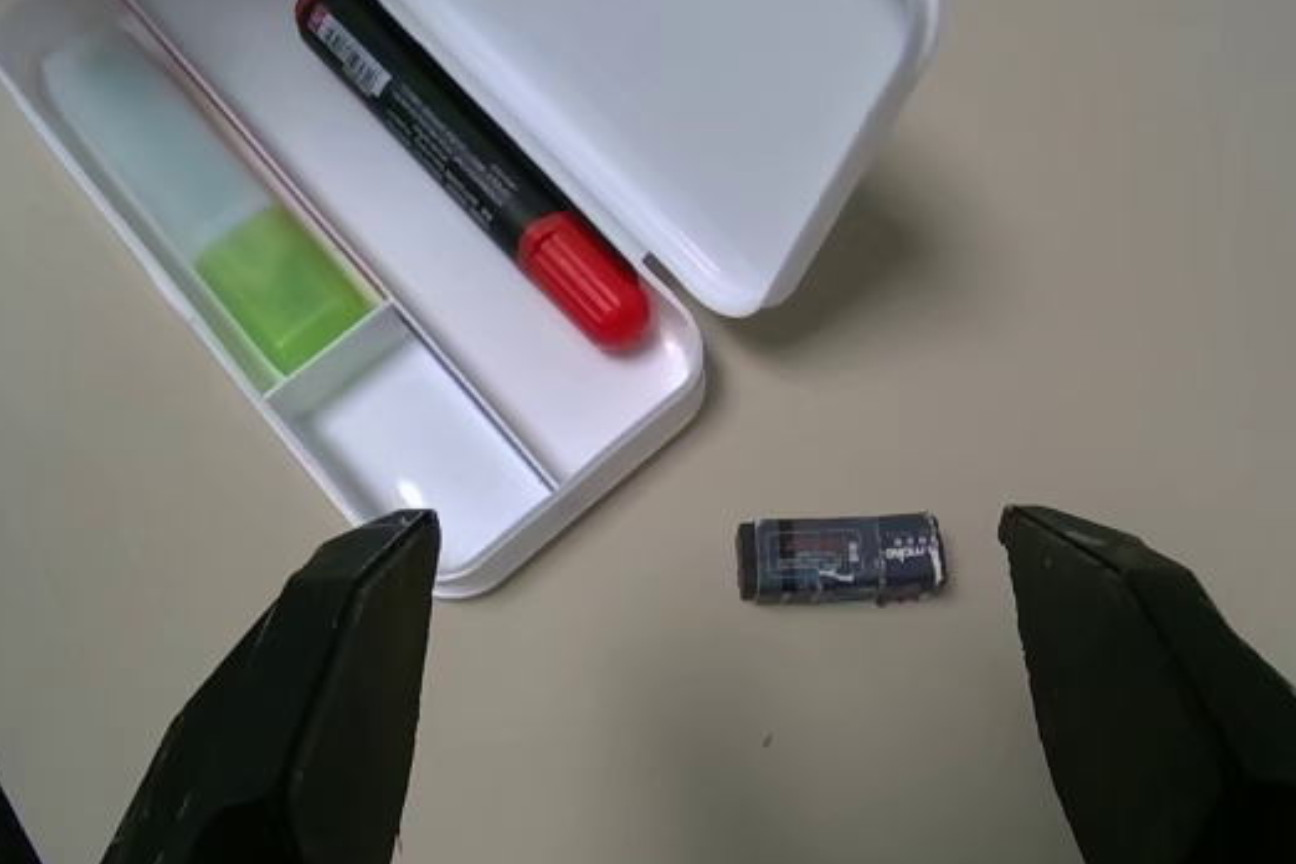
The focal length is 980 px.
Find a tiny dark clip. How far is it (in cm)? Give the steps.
Position in the image: (847, 559)
Endpoints: (739, 564), (945, 557)
Apparent size = sqrt((945 - 739)^2 + (564 - 557)^2) = 206 px
True size ≈ 4.2 cm
Distance = focal length * true size / apparent size = 980 * 4.2 / 206 = 20.0 cm
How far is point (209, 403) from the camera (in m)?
0.228
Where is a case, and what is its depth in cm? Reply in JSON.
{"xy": [723, 103], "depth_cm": 19.6}
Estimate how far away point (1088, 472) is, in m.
0.220
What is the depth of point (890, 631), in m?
0.211
